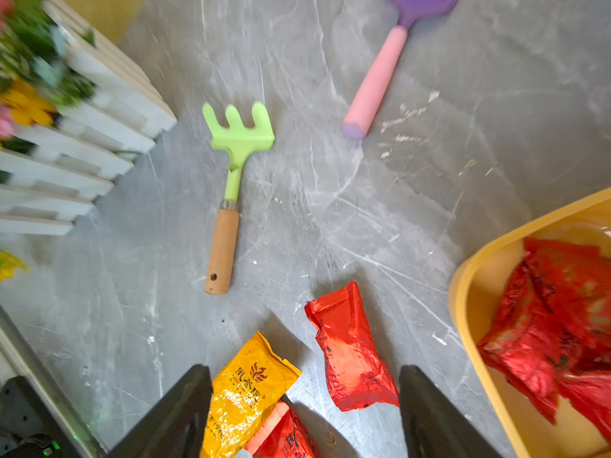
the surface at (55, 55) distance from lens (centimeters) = 19.1
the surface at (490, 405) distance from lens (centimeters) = 22.5
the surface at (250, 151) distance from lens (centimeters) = 28.5
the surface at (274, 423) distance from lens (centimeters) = 25.2
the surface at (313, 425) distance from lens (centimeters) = 25.2
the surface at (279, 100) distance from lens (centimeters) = 29.1
